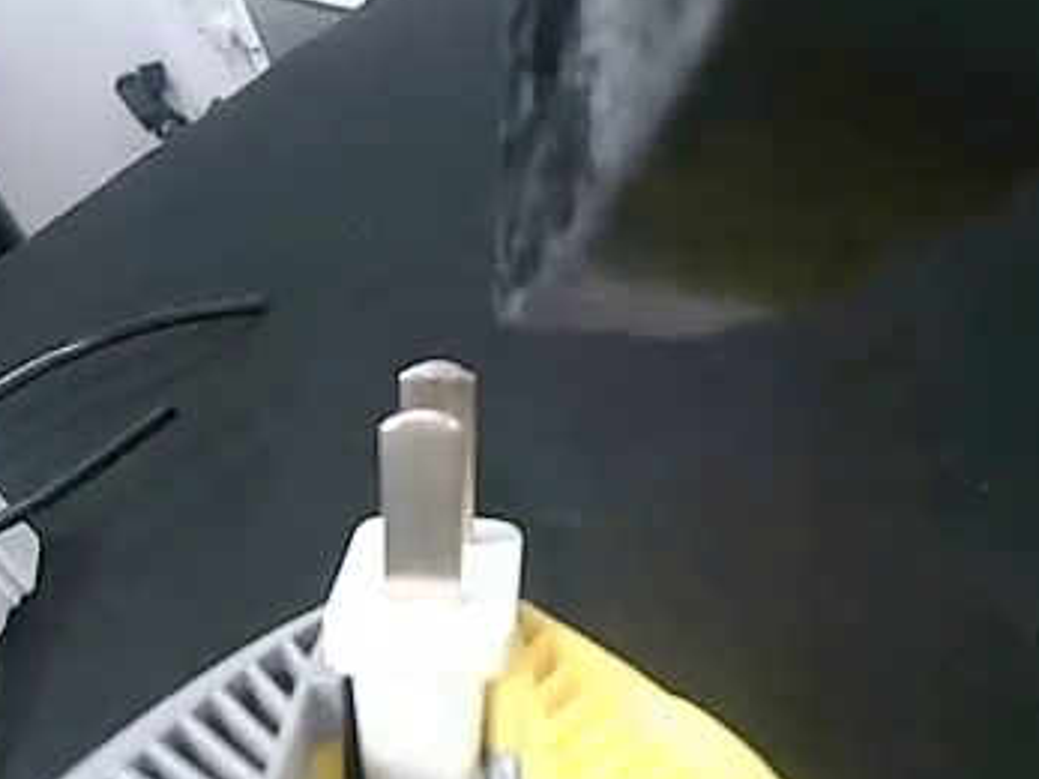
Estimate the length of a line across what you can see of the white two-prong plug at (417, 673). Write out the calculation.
Physical span ≈ 1.4 cm
Edges: (325, 657), (490, 687)
Span in pixels = √((490 − 325)² + (687 − 657)²) = 168 px
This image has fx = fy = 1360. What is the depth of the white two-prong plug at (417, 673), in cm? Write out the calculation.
Depth = focal length × physical span ÷ span in pixels = 1360 × 1.4 ÷ 168 = 11.3 cm
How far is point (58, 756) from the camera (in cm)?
32.2
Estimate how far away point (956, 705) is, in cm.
26.3
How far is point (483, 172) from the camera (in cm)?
43.8
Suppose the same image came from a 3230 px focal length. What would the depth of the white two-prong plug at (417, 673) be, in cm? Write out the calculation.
Depth = focal length × physical span ÷ span in pixels = 3230 × 1.4 ÷ 168 = 26.9 cm
